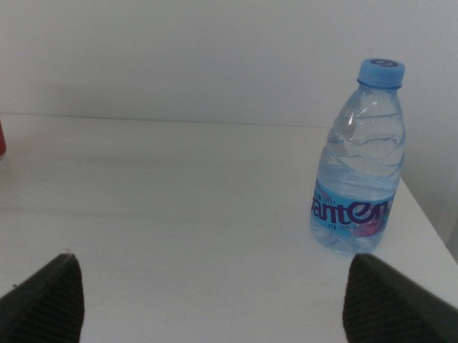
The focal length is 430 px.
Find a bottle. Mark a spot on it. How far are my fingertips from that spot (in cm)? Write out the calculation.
Where the fingertips would meet: pixel (212, 289), depth: about 11.9 cm
Bottle: pixel (362, 155), depth: about 34.5 cm
Forward = object depth - fingertip depth = 34.5 - 11.9 = 22.6 cm
Right of the fingertips: about 13.4 cm
Down from the fingertips: about -4.6 cm
Distance = sqrt(forward^2 + right^2 + down^2) = sqrt(22.6^2 + 13.4^2 + (-4.6)^2) = 26.7 cm
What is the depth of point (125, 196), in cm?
45.6
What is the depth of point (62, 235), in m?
0.394
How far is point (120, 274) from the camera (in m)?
0.352
